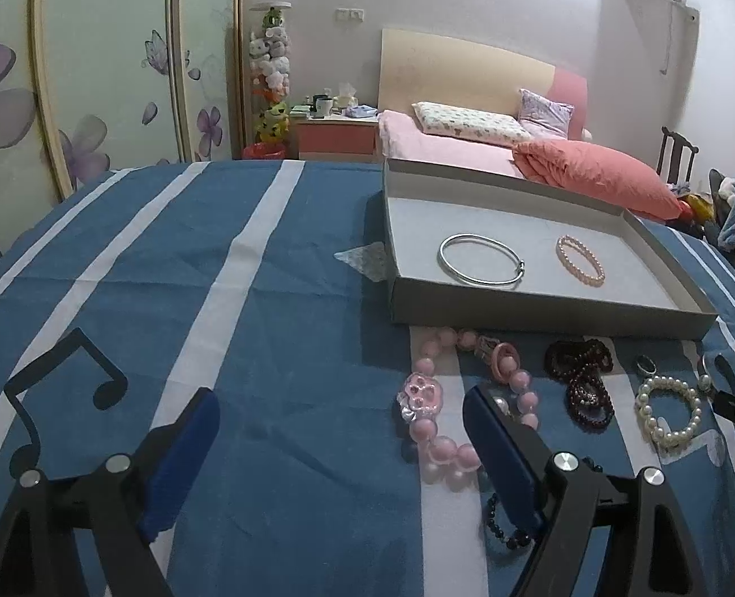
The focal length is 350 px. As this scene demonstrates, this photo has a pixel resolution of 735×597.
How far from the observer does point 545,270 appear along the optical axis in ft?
0.885

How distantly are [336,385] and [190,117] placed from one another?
1.603m

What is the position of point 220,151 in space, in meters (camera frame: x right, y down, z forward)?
(-0.816, -0.835, 1.717)

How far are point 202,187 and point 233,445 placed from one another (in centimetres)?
30.3

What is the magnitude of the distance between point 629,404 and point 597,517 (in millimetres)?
163

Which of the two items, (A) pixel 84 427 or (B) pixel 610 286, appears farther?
(B) pixel 610 286

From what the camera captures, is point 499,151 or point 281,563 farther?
point 499,151

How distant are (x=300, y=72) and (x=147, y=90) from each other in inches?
46.16

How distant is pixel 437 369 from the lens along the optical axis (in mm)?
186

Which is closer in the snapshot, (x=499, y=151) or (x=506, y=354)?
(x=506, y=354)

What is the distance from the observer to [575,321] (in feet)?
0.659

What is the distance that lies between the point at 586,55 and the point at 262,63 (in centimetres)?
220.6

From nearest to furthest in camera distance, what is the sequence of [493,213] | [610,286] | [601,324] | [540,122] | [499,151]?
[601,324] → [610,286] → [493,213] → [499,151] → [540,122]

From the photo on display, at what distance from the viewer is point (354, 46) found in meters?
1.722

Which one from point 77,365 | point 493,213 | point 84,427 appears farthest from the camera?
point 493,213

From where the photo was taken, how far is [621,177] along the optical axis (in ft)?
3.387

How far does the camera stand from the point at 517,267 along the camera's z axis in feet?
0.868

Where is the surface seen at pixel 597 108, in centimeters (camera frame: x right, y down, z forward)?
(174.8, -140.8, 188.6)

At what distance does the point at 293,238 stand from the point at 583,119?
2587mm

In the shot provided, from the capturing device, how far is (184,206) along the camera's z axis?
30.4 centimetres

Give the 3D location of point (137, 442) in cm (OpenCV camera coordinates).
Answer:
(-11.0, 7.0, 13.0)

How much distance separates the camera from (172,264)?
233 millimetres

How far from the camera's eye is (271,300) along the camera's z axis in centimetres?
21.4
